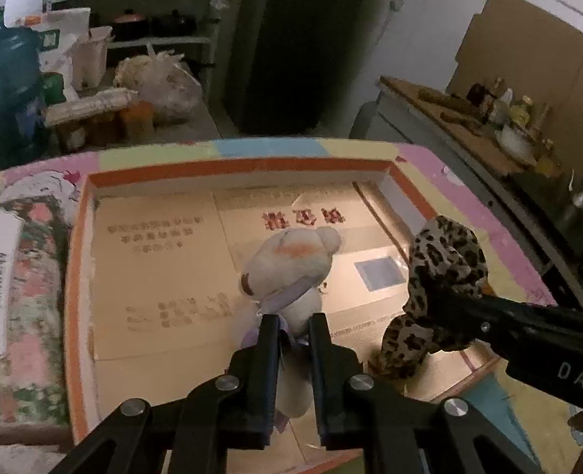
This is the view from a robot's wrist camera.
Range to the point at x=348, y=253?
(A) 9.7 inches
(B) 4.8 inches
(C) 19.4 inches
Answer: (A)
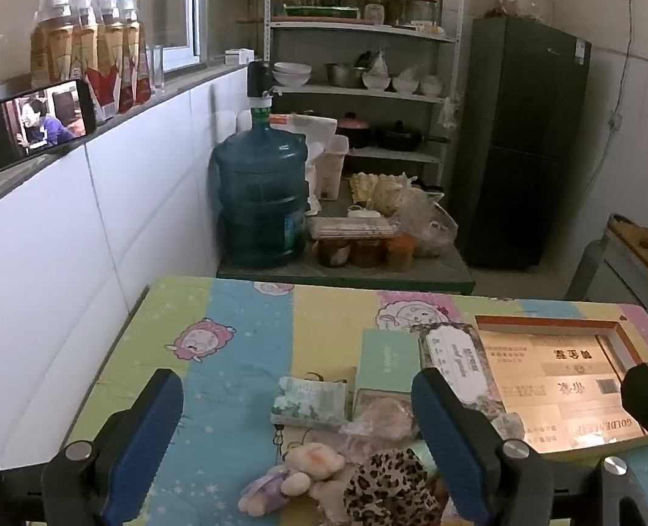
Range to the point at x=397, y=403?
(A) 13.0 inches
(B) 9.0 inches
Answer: (A)
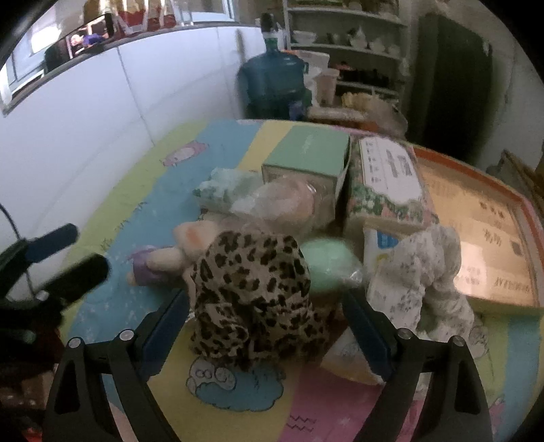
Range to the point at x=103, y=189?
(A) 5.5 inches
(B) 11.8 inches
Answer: (B)
